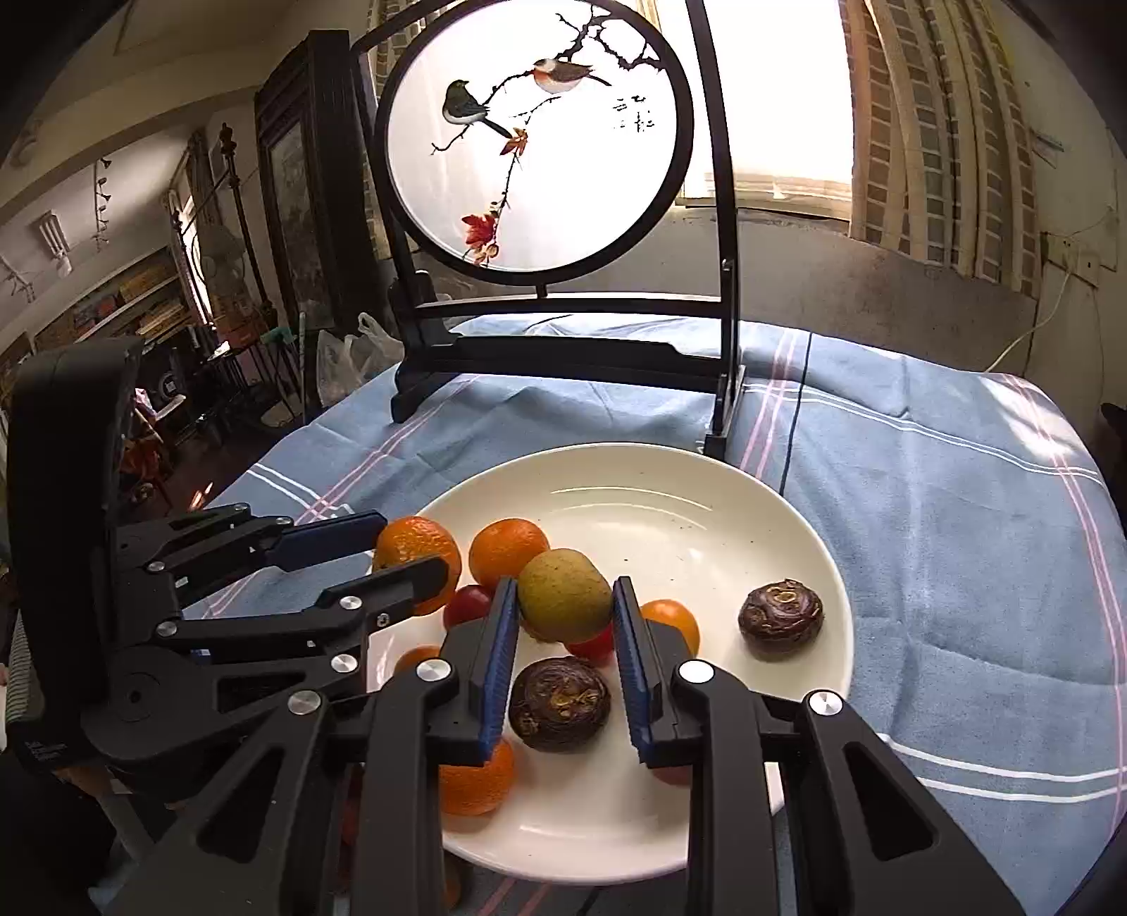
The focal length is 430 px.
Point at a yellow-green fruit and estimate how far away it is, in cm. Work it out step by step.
Position in the image: (564, 596)
Edge pixels: (557, 549), (572, 643)
Span in pixels = √((572 − 557)² + (643 − 549)²) = 95 px
True span ≈ 2.7 cm
Distance = focal length × true span ÷ span in pixels = 430 × 2.7 ÷ 95 = 12.2 cm
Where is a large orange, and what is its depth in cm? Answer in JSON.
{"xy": [416, 547], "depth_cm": 17.0}
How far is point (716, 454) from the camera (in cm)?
31.3
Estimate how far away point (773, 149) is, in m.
0.67
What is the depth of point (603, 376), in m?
0.39
